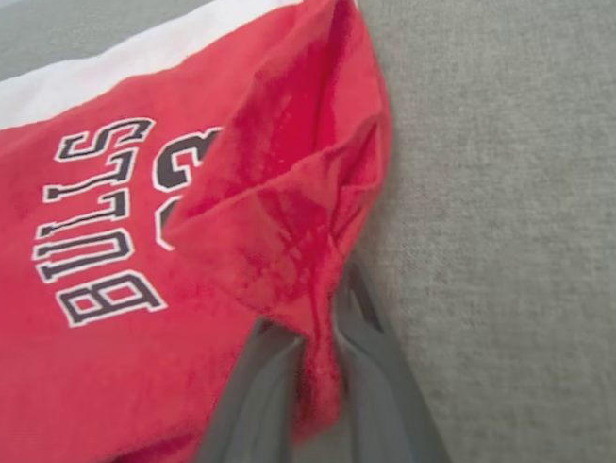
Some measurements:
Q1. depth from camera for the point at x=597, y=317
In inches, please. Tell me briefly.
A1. From the viewpoint of this photo, the point at x=597, y=317 is 4 inches away.

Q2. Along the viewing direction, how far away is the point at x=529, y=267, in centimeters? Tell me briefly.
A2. Looking through the camera, the point at x=529, y=267 is about 10 centimeters away.

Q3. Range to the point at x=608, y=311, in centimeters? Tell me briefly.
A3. The depth of the point at x=608, y=311 is 9 centimeters.

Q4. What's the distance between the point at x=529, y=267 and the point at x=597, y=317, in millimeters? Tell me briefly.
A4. A string stretched from the point at x=529, y=267 to the point at x=597, y=317 would measure 18 millimeters.

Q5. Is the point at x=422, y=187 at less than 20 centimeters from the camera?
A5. yes

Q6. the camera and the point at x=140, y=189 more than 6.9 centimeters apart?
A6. yes

